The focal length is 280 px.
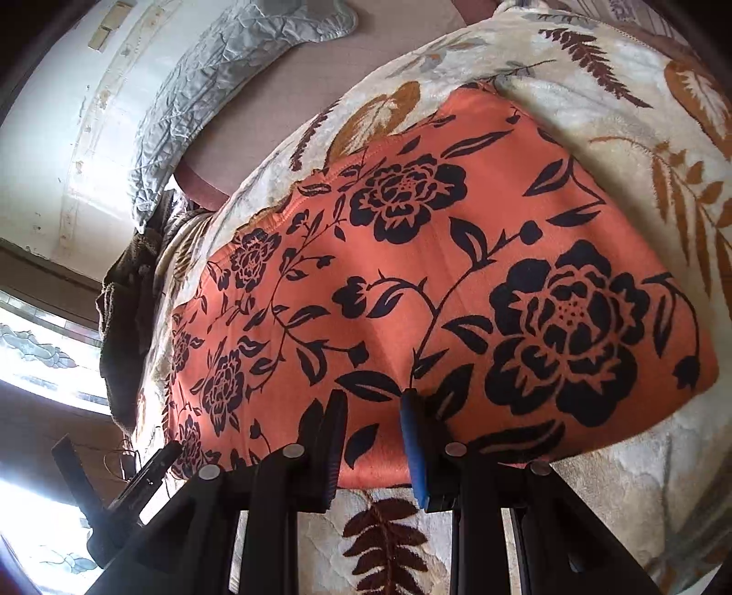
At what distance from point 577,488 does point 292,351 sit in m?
0.173

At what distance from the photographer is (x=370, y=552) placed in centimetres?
12.3

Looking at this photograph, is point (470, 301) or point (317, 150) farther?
point (317, 150)

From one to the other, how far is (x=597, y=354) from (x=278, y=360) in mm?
171

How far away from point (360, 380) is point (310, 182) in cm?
19.1

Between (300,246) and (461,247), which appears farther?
(300,246)

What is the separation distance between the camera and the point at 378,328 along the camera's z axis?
146 millimetres

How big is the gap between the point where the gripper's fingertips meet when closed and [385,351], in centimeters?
2.5

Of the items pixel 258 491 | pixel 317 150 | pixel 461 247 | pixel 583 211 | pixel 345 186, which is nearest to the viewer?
pixel 258 491

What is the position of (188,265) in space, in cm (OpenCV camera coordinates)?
(-39.2, -12.2, 50.3)

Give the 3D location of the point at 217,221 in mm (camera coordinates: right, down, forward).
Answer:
(-306, -200, 475)

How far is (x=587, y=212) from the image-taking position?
3.39 inches

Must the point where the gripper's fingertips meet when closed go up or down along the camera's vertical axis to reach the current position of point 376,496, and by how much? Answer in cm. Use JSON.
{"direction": "down", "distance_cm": 6.2}

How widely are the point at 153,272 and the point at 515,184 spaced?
2.670 feet

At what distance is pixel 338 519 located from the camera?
0.143 m

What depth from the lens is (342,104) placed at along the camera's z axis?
0.334m

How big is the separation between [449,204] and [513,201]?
0.121 ft

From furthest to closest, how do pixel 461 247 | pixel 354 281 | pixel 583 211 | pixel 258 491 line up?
pixel 354 281, pixel 461 247, pixel 583 211, pixel 258 491

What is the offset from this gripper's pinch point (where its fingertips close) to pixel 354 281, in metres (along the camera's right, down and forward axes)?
(-0.011, -0.061, 0.038)

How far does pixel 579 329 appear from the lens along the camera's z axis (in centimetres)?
8.2

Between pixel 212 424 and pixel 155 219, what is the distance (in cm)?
73.6

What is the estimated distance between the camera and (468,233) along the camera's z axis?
0.128 m

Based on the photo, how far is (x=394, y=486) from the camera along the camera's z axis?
111 mm

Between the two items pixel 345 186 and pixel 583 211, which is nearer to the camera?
pixel 583 211

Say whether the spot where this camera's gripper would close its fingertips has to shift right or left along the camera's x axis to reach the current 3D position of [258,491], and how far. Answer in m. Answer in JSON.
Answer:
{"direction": "left", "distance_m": 0.031}

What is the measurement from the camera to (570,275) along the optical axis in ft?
0.292

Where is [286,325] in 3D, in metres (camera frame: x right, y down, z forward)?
(-0.057, 0.002, 0.184)
